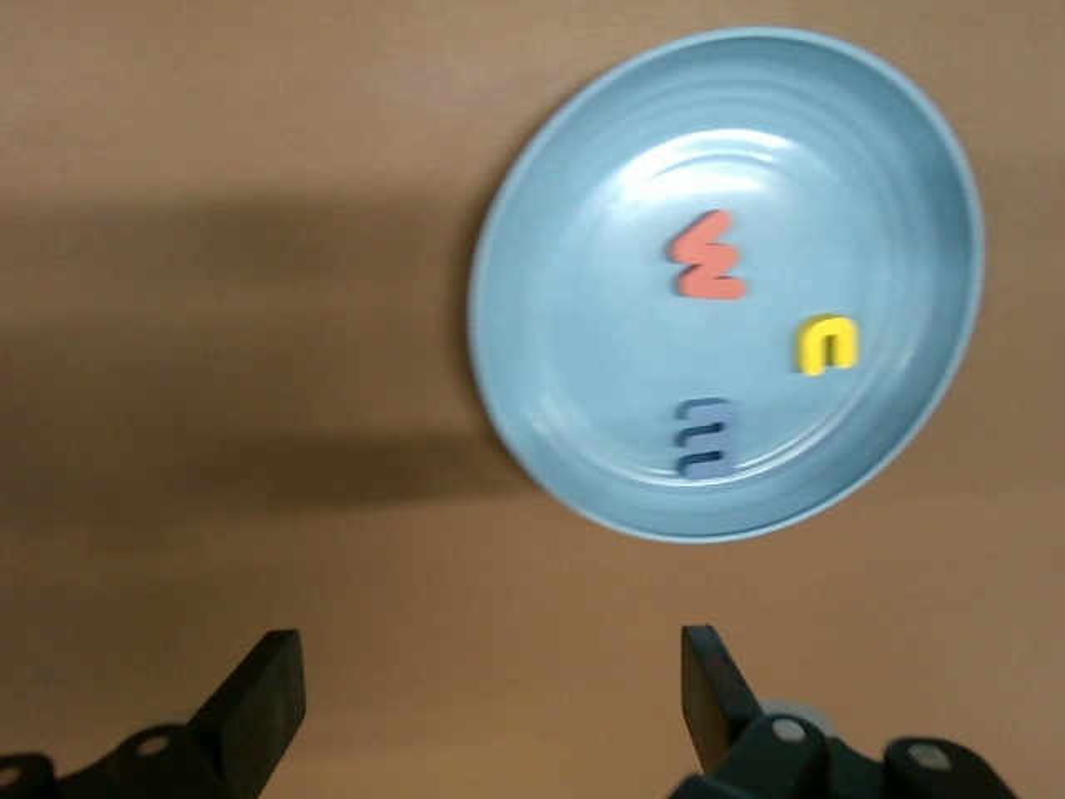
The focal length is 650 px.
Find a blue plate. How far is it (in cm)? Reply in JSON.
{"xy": [583, 333], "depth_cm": 26.3}
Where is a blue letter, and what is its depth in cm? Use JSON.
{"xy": [706, 436], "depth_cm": 28.0}
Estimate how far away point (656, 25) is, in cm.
22.9
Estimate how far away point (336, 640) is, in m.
0.311
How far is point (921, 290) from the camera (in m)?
0.262
